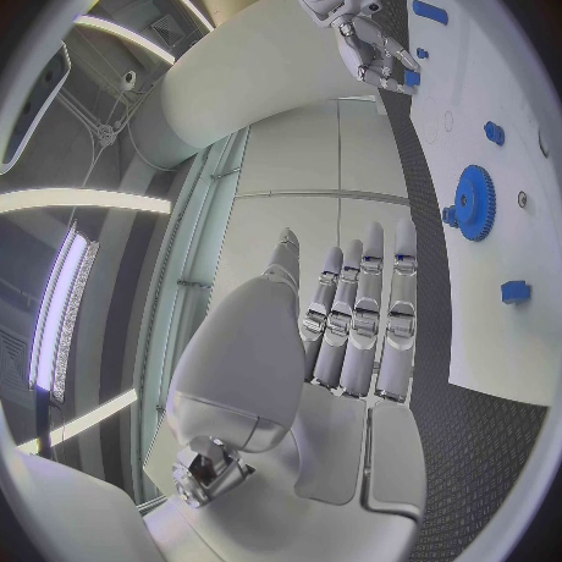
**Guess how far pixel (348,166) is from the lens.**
~0.979 meters

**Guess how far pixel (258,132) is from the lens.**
~1.354 meters

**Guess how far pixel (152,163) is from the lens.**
~1.293 meters

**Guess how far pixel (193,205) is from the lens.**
~1.865 meters

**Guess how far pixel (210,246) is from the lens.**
~1.852 meters

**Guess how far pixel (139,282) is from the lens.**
~1.398 meters

